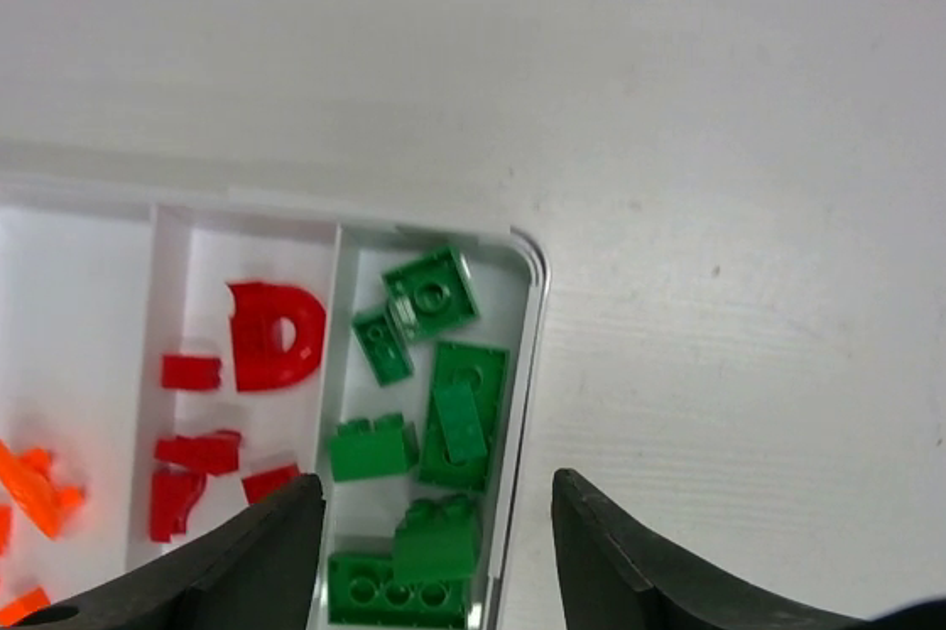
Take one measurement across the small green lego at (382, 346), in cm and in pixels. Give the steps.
Physical size ≈ 3.3 cm
Endpoints: (366, 311), (398, 378)
Size in pixels = √((398 - 366)² + (378 - 311)²) = 74 px
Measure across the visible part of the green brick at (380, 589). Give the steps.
Physical size ≈ 6.2 cm
Endpoints: (328, 587), (467, 594)
Size in pixels = √((467 - 328)² + (594 - 587)²) = 139 px
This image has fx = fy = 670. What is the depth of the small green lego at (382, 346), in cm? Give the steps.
Depth = focal length · physical size / size in pixels = 670 · 3.3 / 74 = 29.9 cm
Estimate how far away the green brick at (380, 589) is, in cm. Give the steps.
Depth = focal length · physical size / size in pixels = 670 · 6.2 / 139 = 29.9 cm
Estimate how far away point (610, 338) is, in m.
0.300
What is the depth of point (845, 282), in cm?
29.1
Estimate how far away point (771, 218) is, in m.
0.292
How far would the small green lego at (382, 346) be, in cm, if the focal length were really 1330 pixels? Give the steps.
Depth = focal length · physical size / size in pixels = 1330 · 3.3 / 74 = 59.3 cm
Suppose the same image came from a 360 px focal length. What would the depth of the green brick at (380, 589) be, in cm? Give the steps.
Depth = focal length · physical size / size in pixels = 360 · 6.2 / 139 = 16.1 cm
